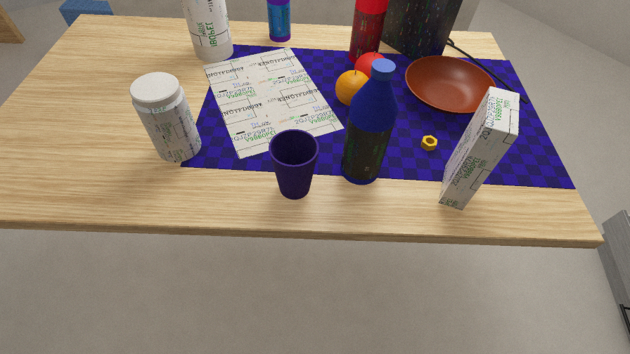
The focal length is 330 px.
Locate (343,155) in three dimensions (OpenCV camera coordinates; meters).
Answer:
(0.047, -0.035, 0.553)

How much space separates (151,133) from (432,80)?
0.584 m

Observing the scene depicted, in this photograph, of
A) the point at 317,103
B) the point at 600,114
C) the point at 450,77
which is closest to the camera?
the point at 317,103

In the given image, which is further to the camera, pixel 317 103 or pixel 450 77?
pixel 450 77

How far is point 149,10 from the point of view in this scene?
1.023 metres

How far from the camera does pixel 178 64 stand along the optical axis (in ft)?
2.486

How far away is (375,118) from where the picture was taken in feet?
1.482

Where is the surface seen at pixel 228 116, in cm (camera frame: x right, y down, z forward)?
(-17.2, -12.0, 66.1)

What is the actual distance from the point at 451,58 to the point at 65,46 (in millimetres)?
890

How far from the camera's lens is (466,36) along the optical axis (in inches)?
34.48

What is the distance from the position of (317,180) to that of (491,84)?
432 millimetres

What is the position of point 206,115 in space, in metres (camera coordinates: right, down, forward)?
(-0.214, -0.121, 0.661)

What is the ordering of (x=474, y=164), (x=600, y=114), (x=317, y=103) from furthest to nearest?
(x=600, y=114) → (x=317, y=103) → (x=474, y=164)

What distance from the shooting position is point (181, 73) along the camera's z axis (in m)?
0.740

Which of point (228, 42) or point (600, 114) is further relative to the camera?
point (600, 114)

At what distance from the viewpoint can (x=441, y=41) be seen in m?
0.746

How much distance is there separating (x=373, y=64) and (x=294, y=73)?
362 mm

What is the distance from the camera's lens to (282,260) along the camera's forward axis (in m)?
1.320

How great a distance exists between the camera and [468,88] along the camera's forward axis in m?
0.728

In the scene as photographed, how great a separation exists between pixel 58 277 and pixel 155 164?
1.024 meters

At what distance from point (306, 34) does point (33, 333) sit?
4.329 feet

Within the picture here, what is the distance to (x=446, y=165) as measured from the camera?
0.599m
